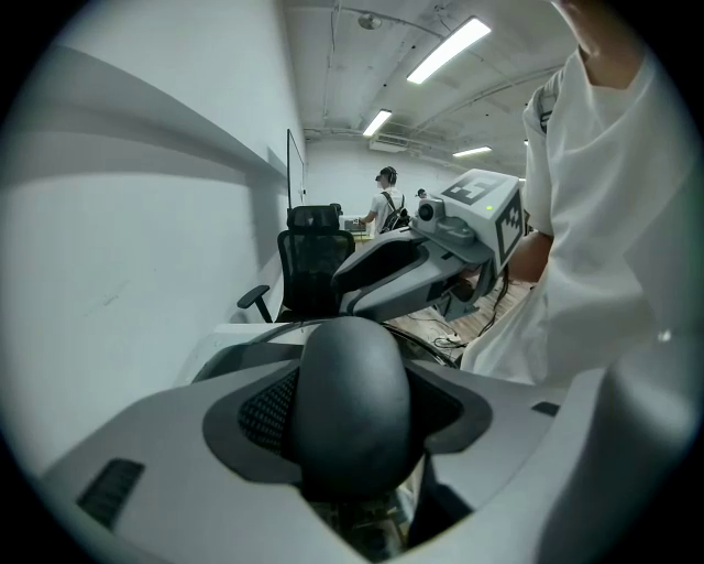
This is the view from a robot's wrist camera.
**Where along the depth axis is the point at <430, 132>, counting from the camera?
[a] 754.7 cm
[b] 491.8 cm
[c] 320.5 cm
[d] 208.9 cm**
[c] 320.5 cm

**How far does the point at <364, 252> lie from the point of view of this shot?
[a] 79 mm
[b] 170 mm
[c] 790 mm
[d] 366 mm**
[b] 170 mm

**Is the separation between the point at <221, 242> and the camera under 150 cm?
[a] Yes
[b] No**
[a] Yes

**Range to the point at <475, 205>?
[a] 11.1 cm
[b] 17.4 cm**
[a] 11.1 cm

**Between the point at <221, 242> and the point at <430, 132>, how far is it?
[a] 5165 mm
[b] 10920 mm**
[a] 5165 mm

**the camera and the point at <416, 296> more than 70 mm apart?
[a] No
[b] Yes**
[b] Yes

